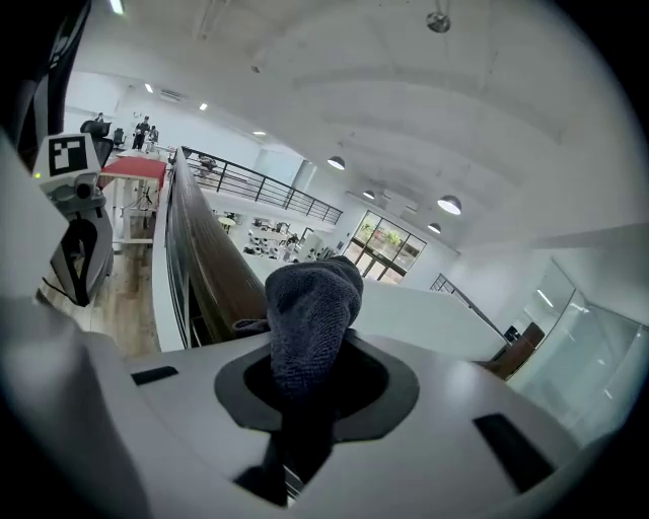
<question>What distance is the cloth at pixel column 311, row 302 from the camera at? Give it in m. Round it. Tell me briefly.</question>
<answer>It's 0.1 meters away.</answer>
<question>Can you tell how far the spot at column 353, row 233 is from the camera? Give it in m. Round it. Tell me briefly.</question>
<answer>Looks like 7.3 meters.</answer>
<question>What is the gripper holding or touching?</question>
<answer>It appears to be holding a dark grey, fuzzy piece of fabric.</answer>
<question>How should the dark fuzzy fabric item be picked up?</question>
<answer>Pinch a fold of the fabric firmly and lift it slowly so it doesn't slip.</answer>
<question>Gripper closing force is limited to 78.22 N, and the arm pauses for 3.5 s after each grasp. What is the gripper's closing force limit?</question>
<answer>78.22 N</answer>
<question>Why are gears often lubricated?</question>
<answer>Lubrication reduces friction and wear between the teeth and helps carry away heat.</answer>
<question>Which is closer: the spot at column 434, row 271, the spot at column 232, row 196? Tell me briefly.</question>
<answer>The spot at column 232, row 196, it seems.</answer>
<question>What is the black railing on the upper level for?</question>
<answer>Keeping people from falling off</answer>
